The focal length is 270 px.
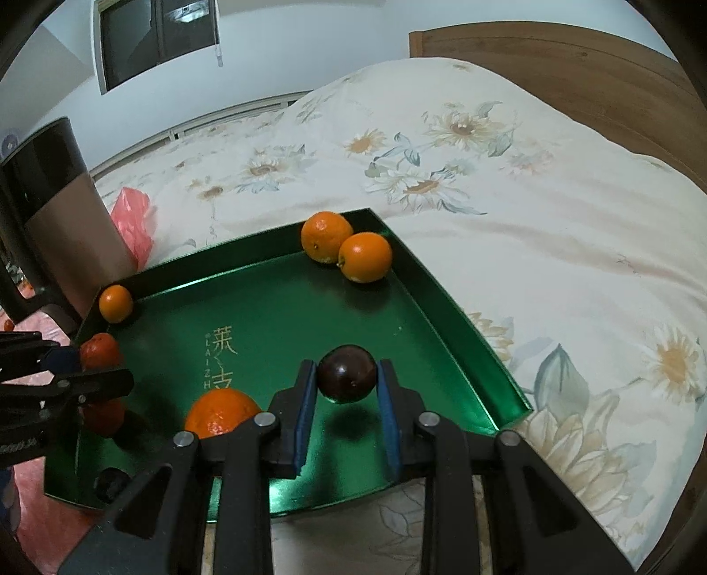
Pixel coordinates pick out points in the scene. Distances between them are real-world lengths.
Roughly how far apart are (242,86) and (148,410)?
6.406 feet

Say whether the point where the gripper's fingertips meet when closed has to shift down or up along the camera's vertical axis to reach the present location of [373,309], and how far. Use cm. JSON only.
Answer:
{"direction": "up", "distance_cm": 2.7}

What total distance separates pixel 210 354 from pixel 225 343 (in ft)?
0.045

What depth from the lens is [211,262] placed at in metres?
0.232

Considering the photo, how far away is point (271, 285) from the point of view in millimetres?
222

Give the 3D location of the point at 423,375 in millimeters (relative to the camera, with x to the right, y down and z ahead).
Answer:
(47, 47, 154)

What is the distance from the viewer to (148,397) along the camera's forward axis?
0.479 ft

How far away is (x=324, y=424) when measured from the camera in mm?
136

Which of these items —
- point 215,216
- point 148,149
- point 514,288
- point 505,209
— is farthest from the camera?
point 148,149

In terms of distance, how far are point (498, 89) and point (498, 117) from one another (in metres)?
0.148

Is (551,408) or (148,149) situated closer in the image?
(551,408)

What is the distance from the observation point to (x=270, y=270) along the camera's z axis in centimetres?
23.6

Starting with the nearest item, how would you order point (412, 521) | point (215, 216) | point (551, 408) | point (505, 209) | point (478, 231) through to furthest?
1. point (412, 521)
2. point (551, 408)
3. point (478, 231)
4. point (505, 209)
5. point (215, 216)

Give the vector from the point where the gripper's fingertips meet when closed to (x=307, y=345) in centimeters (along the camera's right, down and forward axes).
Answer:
(-2.6, -0.5, 4.6)

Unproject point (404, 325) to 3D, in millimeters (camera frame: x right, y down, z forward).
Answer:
(40, 20, 182)

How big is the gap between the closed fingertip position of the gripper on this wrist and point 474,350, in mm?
72

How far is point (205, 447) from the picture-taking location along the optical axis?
0.222 feet

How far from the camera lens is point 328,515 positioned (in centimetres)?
9.9

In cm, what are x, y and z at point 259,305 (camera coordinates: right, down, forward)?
(-6.7, 0.7, 20.6)

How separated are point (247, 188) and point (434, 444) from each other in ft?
1.342

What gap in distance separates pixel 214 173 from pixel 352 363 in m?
0.529

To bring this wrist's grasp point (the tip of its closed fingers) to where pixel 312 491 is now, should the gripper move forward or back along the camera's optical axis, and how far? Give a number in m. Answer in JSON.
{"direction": "back", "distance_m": 0.020}

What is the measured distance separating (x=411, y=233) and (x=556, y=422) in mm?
206

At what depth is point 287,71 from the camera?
1.318m

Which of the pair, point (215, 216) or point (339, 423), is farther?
point (215, 216)

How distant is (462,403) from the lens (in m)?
0.138

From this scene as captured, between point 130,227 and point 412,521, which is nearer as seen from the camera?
point 412,521
